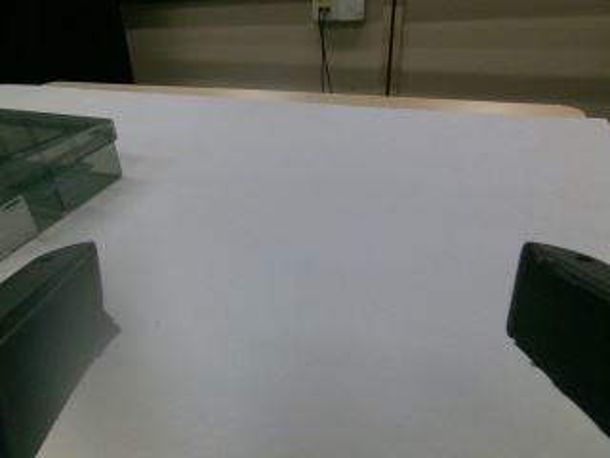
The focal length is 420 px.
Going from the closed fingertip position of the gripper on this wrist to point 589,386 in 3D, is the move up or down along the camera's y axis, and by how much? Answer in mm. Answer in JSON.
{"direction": "down", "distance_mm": 21}

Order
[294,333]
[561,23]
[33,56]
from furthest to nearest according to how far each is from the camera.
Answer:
1. [561,23]
2. [33,56]
3. [294,333]

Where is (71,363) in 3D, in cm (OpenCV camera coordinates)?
(-4.3, 2.5, 7.3)

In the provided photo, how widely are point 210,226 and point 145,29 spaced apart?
167.2 centimetres

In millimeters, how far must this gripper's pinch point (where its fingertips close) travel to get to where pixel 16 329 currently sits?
70

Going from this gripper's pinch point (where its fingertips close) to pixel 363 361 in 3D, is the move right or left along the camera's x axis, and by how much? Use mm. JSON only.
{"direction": "right", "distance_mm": 26}

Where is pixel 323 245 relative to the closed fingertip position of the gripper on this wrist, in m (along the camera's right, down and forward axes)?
(0.012, 0.003, 0.132)

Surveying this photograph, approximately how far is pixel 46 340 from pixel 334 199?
0.765ft

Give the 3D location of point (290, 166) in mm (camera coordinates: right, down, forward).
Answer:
(-12, -49, 330)

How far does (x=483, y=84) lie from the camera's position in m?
1.455

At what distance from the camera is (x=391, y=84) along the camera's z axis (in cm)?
152.0

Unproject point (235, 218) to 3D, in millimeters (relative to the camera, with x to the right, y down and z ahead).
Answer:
(-46, -7, 271)

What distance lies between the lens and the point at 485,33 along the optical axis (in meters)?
1.369

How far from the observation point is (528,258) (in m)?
0.090

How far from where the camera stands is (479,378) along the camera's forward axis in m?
0.171

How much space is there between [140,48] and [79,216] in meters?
1.654

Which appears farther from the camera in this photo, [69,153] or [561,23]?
[561,23]

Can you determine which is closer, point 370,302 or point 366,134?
point 370,302

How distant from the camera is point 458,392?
16.6cm

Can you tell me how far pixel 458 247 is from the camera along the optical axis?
9.39 inches

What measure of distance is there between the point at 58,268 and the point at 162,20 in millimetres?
1789

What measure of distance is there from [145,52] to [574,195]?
1.770 metres

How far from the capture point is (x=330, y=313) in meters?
0.200

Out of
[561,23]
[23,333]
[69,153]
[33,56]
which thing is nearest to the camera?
[23,333]

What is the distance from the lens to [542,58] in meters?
1.368

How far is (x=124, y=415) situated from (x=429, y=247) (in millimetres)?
175
